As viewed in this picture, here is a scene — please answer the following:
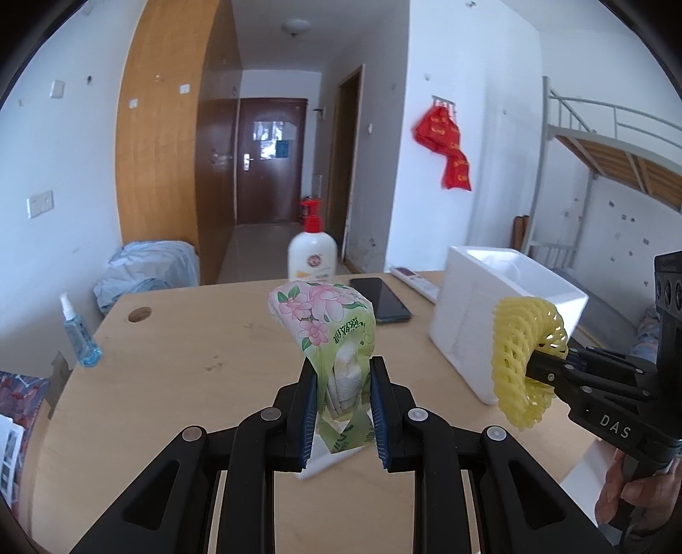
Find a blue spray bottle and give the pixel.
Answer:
[79, 336]

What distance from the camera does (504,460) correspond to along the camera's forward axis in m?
0.052

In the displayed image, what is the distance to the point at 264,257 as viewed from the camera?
2699mm

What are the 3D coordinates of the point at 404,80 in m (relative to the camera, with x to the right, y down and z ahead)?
(0.401, -1.401, 1.232)

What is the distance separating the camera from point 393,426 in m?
0.075

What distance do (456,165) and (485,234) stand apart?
2.504ft

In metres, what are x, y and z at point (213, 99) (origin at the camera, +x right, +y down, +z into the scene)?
(-0.983, -1.501, 1.396)

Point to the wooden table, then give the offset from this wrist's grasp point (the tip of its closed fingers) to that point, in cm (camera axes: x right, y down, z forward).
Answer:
[192,362], offset (-22.1, 6.2, 20.1)

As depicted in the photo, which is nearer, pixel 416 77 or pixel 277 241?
pixel 416 77

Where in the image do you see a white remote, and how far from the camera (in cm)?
(415, 281), 59.0 cm

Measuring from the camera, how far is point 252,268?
7.983 feet

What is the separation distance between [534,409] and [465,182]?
1.885 m

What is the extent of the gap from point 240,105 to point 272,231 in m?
2.065

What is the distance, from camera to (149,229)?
1310 millimetres

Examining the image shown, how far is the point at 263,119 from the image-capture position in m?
3.117

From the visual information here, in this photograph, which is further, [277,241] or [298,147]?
[298,147]

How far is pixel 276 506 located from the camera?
18.0 centimetres

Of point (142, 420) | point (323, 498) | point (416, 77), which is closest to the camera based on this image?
point (323, 498)

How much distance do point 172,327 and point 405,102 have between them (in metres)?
1.724

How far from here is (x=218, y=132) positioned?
1822mm
